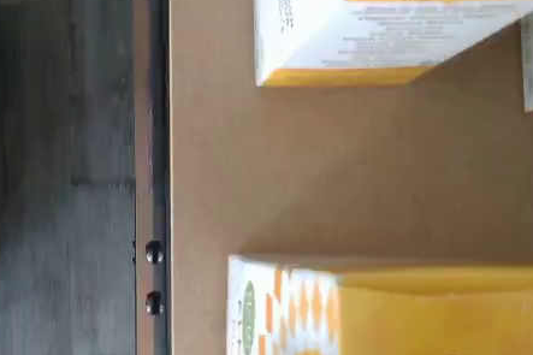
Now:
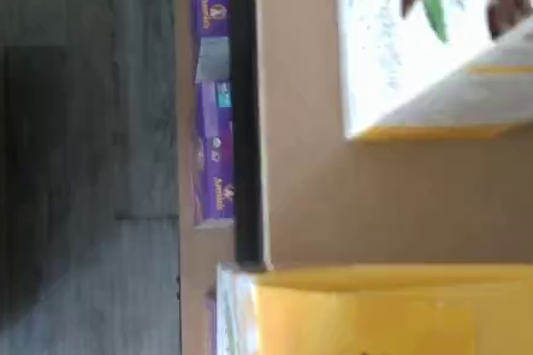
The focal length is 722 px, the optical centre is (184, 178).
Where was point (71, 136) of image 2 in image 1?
[26, 99]
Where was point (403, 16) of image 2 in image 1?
out of view
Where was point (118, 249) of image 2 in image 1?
[74, 214]
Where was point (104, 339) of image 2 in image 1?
[59, 304]
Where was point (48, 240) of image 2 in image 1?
[2, 204]
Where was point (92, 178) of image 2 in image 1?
[47, 142]
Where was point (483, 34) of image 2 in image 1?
out of view
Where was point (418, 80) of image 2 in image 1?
[307, 13]
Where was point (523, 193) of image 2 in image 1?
[437, 142]
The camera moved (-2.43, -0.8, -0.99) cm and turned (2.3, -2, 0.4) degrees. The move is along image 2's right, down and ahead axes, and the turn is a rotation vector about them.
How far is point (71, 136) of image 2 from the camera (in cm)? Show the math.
Match in image 1: (26, 99)
Lens distortion: small
Corrected for the turn = (26, 99) rotated by (-2.3, 2, -0.4) degrees = (52, 130)
Parallax in x = 52 − 71 = -19 px
Pixels from centre = 52 − 184 = -132 px
Depth = (focal length × move right − pixels from centre × move ahead) / parallax = (722 × (-2.43) − (-132) × (-0.99)) / (-19) = (-1754.46 − 130.68) / (-19) = -1885.14 / (-19) = 99.2 cm
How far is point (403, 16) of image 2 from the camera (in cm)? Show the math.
Match in image 1: out of view, so can't triangulate
Estimated depth ≈ 19.4 cm
